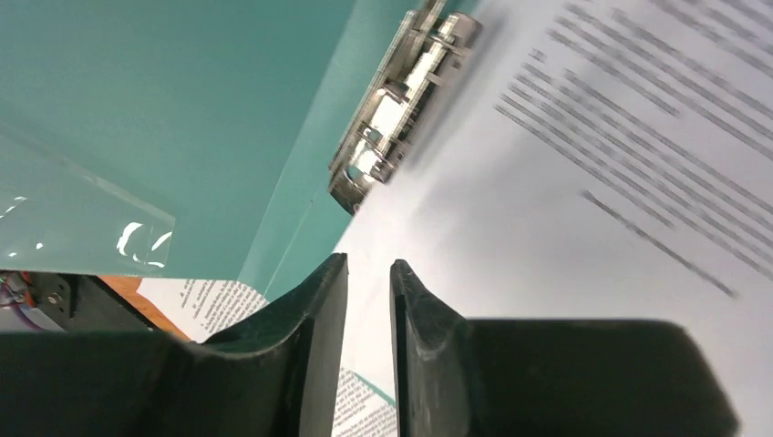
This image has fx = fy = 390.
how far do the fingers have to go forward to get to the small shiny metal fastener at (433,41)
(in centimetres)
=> 6.3
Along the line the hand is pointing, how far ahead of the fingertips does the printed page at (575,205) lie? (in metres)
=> 0.020
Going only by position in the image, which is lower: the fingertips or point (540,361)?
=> point (540,361)
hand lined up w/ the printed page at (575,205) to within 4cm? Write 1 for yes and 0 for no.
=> 0
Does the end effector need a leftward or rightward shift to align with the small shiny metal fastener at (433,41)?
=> right
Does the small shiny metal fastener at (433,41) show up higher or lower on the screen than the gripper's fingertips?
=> higher
